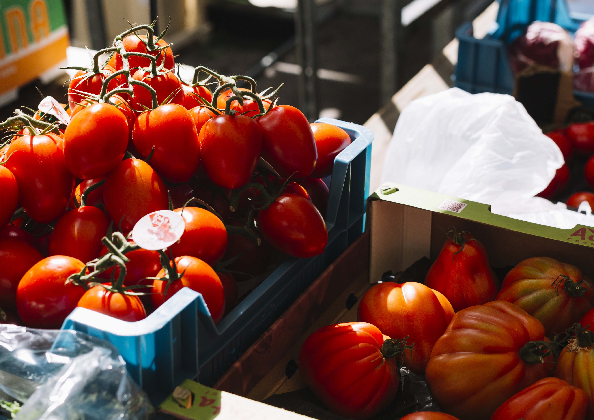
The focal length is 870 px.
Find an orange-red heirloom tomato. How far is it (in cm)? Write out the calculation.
Location: (408, 317)
Endpoints: (370, 288), (439, 337)
Size in the image = sqrt((439 - 370)**2 + (337 - 288)**2) = 85 px
True size ~ 7.6 cm
Distance = focal length * true size / size in the image = 870 * 7.6 / 85 = 77.8 cm
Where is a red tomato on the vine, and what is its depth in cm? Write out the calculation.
Location: (41, 176)
Endpoints: (30, 135), (52, 221)
Size in the image = sqrt((52 - 30)**2 + (221 - 135)**2) = 89 px
True size ~ 7.3 cm
Distance = focal length * true size / size in the image = 870 * 7.3 / 89 = 71.4 cm
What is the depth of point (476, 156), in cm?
100.6
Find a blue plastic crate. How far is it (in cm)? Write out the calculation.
Location: (226, 341)
Endpoints: (130, 375), (368, 189)
Size in the image = sqrt((368 - 130)**2 + (375 - 189)**2) = 302 px
True size ~ 24.6 cm
Distance = focal length * true size / size in the image = 870 * 24.6 / 302 = 70.9 cm
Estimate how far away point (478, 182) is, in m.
0.994
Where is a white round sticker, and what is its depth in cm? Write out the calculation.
Location: (158, 230)
Endpoints: (133, 238), (183, 221)
Size in the image = sqrt((183 - 133)**2 + (238 - 221)**2) = 53 px
True size ~ 4.0 cm
Distance = focal length * true size / size in the image = 870 * 4.0 / 53 = 65.7 cm
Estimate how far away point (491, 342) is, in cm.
72.3
